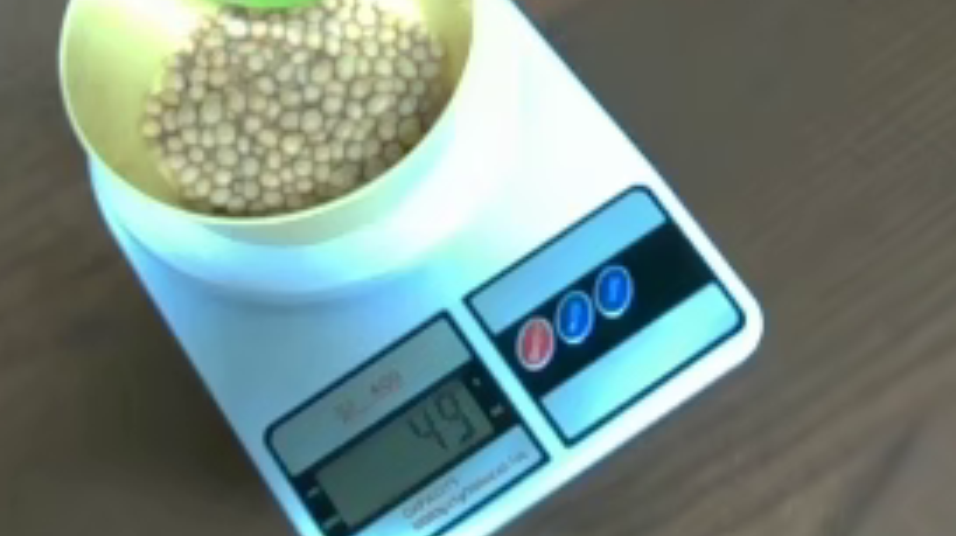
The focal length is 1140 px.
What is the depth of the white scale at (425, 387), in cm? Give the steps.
Physical size ≈ 15.2 cm
Edge pixels: (218, 404), (629, 136)
Size in the image = sqrt((629 - 218)^2 + (404 - 136)^2) = 491 px
Depth = focal length * physical size / size in the image = 1140 * 15.2 / 491 = 35.3 cm
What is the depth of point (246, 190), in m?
0.34
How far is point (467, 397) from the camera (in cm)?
34.1
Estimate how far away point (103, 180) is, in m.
0.31
